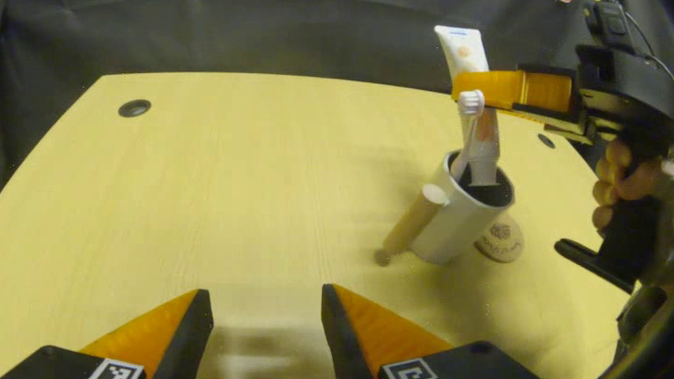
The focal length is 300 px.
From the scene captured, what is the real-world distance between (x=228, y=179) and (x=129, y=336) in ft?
0.93

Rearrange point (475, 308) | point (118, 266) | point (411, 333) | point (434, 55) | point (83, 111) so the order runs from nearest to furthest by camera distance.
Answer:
point (411, 333), point (118, 266), point (475, 308), point (83, 111), point (434, 55)

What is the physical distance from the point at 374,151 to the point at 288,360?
0.34 m

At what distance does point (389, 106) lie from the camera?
0.57 m

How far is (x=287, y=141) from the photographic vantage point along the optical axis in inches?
16.52

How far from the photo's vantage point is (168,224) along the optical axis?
0.28 metres

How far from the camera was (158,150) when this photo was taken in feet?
1.14

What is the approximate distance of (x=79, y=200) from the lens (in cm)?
25.6

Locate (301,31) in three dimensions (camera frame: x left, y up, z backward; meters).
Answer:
(0.053, 0.359, -0.516)

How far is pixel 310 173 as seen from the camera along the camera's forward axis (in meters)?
0.38

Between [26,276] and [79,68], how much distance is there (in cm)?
61.1

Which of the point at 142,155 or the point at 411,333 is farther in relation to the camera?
the point at 142,155

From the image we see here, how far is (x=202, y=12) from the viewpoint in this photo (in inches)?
17.57

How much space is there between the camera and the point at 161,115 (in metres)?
0.41

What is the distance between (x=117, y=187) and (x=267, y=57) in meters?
0.43

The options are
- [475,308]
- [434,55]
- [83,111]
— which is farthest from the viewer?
[434,55]

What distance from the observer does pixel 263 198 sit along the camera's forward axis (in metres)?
0.33

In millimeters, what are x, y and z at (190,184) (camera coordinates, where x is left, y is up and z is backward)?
(173, 5, -321)

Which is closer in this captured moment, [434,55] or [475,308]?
[475,308]

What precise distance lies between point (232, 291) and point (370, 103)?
46.6 cm

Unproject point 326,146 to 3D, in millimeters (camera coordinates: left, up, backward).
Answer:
(14, 71, -432)

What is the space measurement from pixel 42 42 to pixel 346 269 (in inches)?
34.81

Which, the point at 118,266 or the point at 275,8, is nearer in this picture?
the point at 118,266
